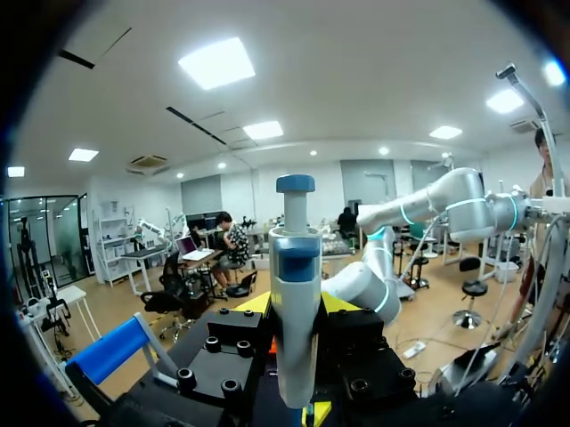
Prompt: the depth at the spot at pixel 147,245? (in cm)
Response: About 274 cm

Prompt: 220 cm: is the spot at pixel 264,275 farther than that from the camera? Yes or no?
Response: Yes

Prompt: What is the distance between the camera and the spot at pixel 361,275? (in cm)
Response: About 36 cm

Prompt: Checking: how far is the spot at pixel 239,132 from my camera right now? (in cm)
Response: About 291 cm

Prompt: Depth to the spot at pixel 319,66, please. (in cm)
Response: About 141 cm

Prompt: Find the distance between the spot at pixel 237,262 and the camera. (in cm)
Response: About 265 cm

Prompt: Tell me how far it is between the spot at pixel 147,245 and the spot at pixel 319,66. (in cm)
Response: About 385 cm

